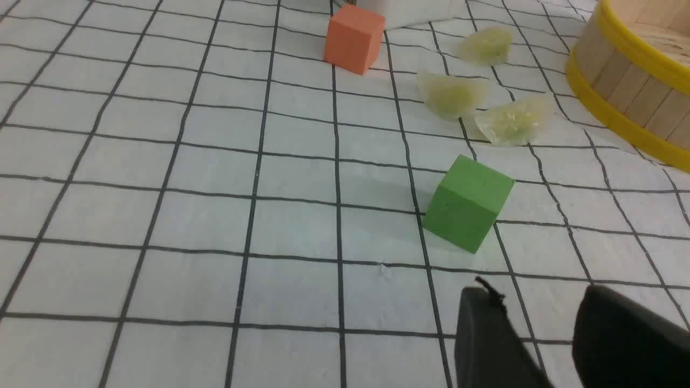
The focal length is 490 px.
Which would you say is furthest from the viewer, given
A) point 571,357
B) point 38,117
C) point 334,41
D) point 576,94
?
point 576,94

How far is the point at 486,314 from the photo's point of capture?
0.100 meters

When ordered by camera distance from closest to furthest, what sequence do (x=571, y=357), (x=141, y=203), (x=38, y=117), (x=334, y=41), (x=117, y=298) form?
(x=571, y=357) → (x=117, y=298) → (x=141, y=203) → (x=38, y=117) → (x=334, y=41)

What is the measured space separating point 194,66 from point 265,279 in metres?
0.193

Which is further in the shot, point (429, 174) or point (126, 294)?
point (429, 174)

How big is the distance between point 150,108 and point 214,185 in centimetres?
8.1

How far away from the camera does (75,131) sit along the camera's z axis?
11.34 inches

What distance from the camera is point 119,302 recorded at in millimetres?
218

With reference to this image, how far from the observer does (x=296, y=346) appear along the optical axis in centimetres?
21.8

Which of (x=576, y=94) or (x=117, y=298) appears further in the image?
(x=576, y=94)

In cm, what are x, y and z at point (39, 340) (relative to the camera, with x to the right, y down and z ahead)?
(-12.7, 5.8, 20.1)

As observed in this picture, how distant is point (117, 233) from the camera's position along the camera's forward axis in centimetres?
24.3

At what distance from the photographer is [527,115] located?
0.357 metres

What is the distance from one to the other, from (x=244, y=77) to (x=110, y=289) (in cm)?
19.0

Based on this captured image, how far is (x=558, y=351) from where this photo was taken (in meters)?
0.240

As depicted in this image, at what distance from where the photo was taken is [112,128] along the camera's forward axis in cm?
29.5

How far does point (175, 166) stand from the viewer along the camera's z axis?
282mm

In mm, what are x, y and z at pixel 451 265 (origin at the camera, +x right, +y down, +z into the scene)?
(56, 36, 266)

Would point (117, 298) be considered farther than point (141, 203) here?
No

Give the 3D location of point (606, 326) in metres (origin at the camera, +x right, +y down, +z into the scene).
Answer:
(0.053, 0.026, 0.101)

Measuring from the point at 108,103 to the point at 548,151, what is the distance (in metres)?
0.304

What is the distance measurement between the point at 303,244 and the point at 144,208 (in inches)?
3.37

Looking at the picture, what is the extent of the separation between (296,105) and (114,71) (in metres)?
0.126
